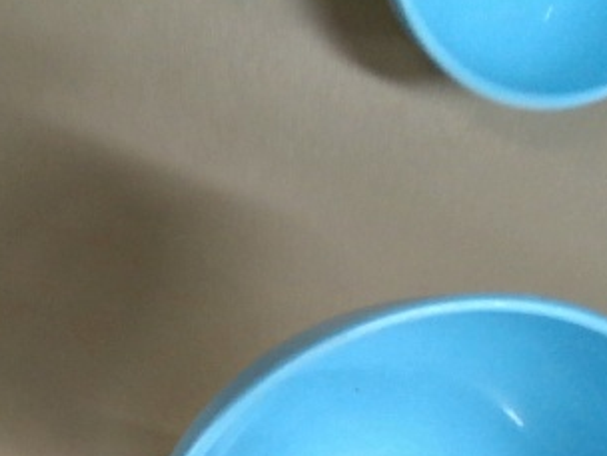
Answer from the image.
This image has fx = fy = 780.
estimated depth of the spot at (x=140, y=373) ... 339 millimeters
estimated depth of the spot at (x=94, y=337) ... 328 millimeters
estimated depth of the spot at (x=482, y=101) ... 351 millimeters
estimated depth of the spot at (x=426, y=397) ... 187 millimeters
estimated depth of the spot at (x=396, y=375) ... 184 millimeters
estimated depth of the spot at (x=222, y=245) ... 334 millimeters
